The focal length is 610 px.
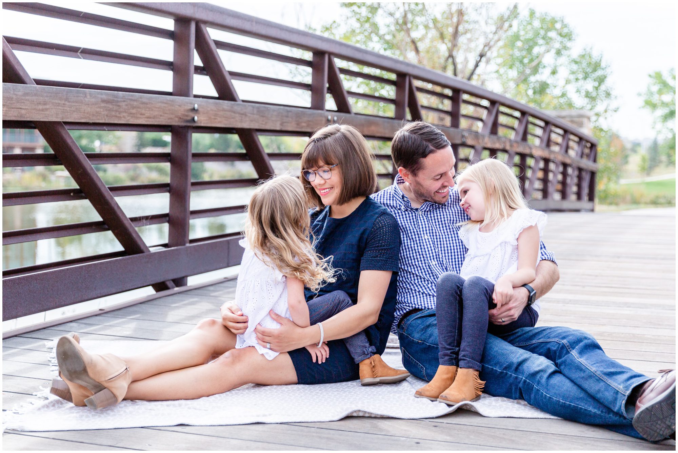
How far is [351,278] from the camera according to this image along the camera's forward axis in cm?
186

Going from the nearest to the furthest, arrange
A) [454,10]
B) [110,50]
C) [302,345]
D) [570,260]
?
1. [302,345]
2. [110,50]
3. [570,260]
4. [454,10]

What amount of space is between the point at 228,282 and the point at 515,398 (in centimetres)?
199

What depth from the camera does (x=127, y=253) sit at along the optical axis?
2.75 metres

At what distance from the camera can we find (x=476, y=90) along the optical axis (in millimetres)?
5586

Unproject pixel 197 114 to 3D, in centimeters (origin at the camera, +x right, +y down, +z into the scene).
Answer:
(-67, -53, 290)

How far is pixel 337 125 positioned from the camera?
186cm

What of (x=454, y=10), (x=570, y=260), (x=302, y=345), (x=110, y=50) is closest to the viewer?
(x=302, y=345)

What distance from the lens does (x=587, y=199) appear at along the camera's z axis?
1144 centimetres

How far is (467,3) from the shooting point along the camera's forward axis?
945cm

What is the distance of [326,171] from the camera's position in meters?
1.81

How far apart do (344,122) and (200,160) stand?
1177 millimetres

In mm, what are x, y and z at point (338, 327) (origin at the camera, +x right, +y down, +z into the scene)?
(0, 290, 1753)

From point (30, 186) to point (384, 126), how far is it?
8.68ft

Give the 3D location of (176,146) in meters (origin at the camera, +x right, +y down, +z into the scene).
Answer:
(-0.78, -0.39, 2.95)

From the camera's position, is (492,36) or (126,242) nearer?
(126,242)

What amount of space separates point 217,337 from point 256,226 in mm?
338

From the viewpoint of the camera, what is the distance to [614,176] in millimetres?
20516

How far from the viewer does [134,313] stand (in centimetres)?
257

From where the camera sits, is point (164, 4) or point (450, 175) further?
point (164, 4)

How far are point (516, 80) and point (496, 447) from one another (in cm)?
1078

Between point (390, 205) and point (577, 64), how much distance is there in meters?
22.2

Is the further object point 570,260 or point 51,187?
point 570,260
